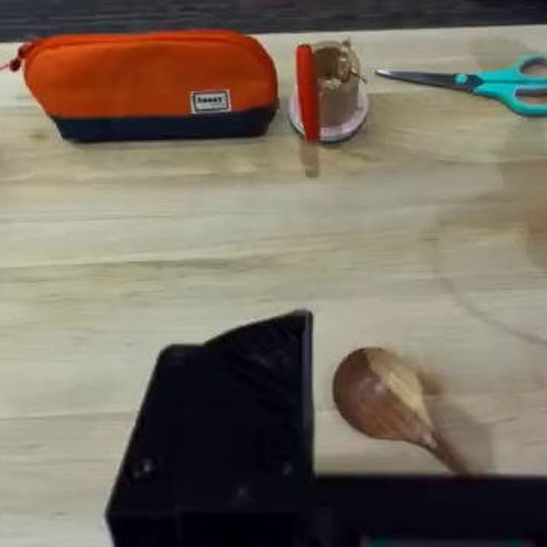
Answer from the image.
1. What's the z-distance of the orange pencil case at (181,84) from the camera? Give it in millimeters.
About 509 millimeters.
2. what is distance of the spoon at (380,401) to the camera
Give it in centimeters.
About 46.5 centimeters.
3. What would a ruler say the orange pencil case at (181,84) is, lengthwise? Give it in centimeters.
About 22.8 centimeters.
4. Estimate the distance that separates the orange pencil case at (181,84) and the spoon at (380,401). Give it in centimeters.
About 33.6 centimeters.
